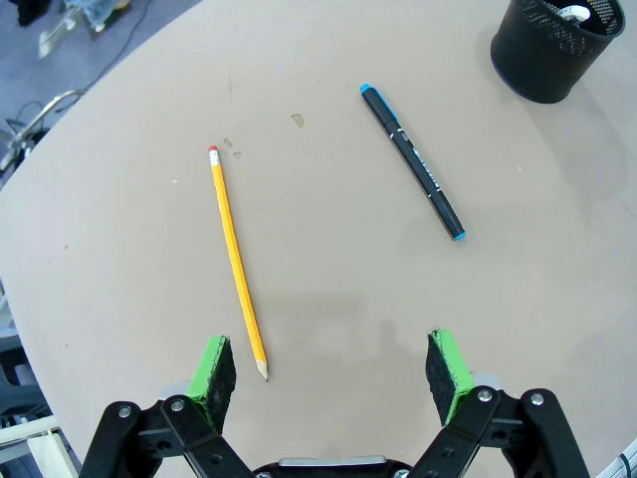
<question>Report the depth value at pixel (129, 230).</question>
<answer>27.7 cm.</answer>
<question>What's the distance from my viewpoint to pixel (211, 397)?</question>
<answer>10.5 cm.</answer>
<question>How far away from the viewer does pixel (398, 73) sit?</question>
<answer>25.9 cm.</answer>
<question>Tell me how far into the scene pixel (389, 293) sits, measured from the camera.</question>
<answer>24.2 cm.</answer>
